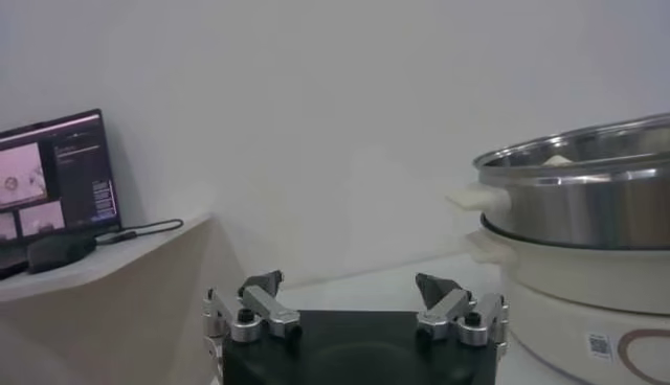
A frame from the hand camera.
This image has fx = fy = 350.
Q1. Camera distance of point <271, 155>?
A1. I'd say 71.9 cm.

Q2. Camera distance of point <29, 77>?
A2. I'd say 74.3 cm.

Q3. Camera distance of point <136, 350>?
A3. I'd say 80.9 cm.

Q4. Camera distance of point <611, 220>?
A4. I'd say 27.0 cm.

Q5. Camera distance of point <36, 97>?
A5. I'd say 74.7 cm.

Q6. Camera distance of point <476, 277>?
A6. I'd say 59.1 cm.

